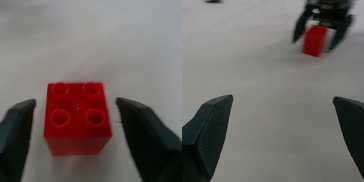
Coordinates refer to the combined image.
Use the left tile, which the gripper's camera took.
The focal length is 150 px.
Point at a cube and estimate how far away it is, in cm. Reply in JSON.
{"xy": [78, 116], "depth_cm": 8.1}
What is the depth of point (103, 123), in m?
0.075
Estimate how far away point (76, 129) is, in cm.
7.7
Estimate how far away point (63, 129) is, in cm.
7.5
